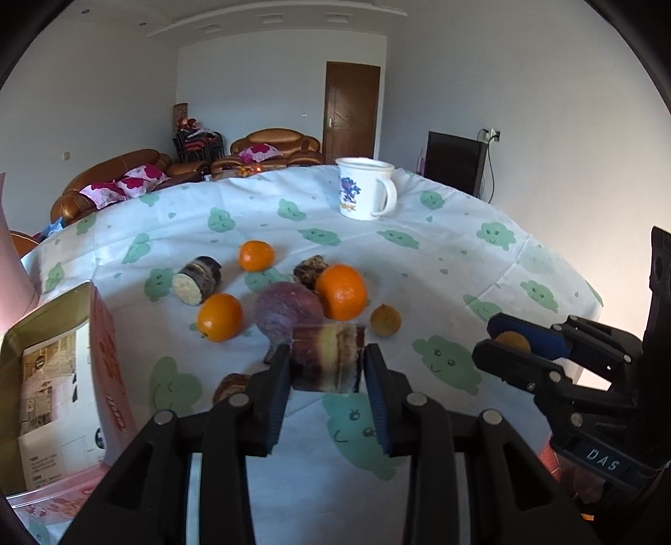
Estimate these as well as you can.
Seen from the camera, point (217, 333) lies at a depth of 18 centimeters.
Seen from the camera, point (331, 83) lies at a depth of 317 centimeters.
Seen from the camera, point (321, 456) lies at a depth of 13 centimeters.
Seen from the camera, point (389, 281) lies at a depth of 27 centimeters.
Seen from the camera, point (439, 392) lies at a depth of 16 centimeters.
